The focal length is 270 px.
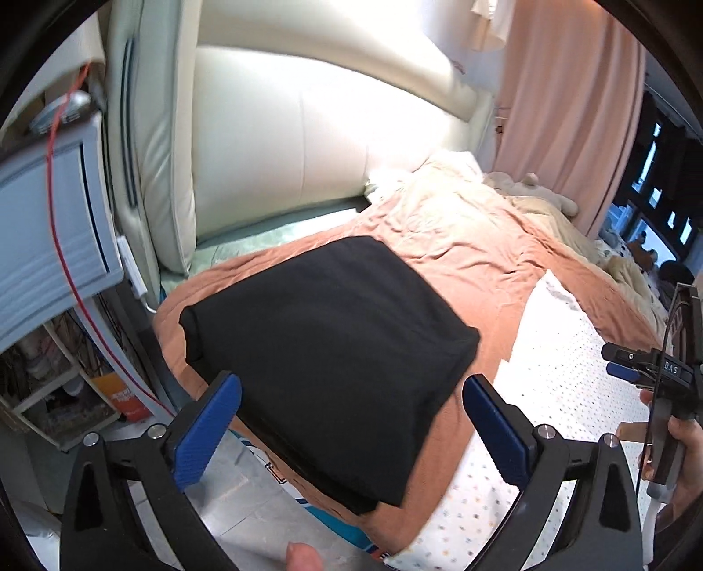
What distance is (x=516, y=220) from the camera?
724mm

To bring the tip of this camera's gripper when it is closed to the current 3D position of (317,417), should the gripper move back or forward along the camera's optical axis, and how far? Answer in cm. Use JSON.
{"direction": "forward", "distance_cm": 8.1}

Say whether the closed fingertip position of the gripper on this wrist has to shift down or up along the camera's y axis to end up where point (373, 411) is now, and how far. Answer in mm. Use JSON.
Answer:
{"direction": "down", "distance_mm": 66}

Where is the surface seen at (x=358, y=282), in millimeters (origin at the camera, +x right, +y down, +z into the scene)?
(12, -20, 359)

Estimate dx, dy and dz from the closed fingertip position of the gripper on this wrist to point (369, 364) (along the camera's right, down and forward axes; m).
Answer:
(0.021, 0.031, 0.132)

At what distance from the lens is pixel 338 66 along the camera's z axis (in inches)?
18.49

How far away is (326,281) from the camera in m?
0.338

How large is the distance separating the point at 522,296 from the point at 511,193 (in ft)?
2.654

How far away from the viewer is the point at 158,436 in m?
0.062

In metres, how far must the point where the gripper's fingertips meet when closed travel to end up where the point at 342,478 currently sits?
0.123

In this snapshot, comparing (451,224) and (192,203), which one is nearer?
(192,203)

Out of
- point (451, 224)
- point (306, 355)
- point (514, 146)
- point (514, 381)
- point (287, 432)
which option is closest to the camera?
point (287, 432)

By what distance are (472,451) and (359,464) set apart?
201 millimetres

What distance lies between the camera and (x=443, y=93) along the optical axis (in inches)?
32.15

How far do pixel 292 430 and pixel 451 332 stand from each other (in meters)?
0.236

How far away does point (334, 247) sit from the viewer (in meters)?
0.414

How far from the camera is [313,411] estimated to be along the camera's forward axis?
0.214 m

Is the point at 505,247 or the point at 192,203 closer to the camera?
the point at 192,203

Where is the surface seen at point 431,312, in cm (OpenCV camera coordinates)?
(11.1, 2.0, 35.4)

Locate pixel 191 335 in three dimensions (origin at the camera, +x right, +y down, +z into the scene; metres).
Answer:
(-0.156, 0.037, 0.235)

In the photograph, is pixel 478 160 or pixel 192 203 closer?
pixel 192 203

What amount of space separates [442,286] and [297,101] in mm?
494

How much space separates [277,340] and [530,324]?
60.5 centimetres

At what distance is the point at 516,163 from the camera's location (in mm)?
1184

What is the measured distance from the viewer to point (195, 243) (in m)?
0.458

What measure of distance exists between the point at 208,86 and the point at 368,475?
21.66 inches

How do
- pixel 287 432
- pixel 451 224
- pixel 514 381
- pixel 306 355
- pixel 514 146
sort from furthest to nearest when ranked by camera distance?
pixel 514 146
pixel 451 224
pixel 514 381
pixel 306 355
pixel 287 432
